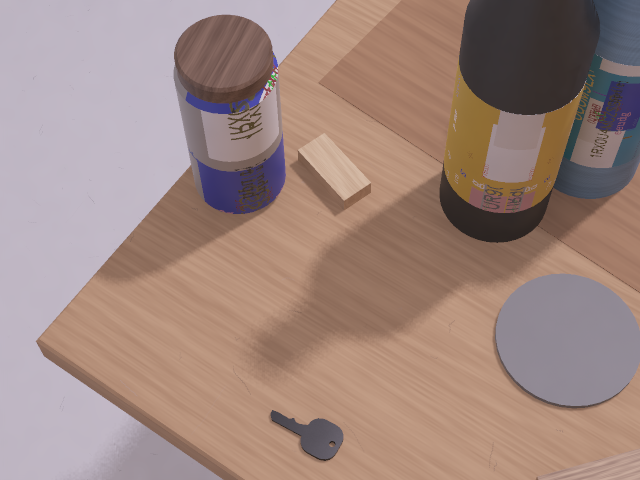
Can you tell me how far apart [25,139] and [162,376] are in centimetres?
126.3

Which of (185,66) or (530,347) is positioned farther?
(530,347)

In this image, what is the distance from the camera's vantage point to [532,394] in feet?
2.41

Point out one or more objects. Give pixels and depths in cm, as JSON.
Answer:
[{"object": "coaster", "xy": [568, 340], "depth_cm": 75.0}, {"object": "jar", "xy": [231, 112], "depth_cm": 69.5}]

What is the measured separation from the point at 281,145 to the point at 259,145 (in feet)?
0.12

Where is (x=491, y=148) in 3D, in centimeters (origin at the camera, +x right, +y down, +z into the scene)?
(10.4, -5.6, 69.7)

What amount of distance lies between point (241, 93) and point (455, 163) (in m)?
0.15

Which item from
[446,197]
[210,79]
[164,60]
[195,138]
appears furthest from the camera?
[164,60]

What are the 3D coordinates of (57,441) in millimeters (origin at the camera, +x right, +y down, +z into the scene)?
(-379, 291, 1659)

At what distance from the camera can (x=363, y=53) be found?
2.865 feet

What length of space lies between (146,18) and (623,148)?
4.680 feet

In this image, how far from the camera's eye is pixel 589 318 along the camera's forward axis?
0.76 metres

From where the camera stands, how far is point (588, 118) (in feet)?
2.40

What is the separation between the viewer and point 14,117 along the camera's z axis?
6.372 feet

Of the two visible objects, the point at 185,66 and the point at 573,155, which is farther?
the point at 573,155

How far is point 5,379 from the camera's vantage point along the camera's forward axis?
67.24 inches

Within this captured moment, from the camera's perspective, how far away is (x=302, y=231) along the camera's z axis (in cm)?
79.8

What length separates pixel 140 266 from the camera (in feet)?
2.58
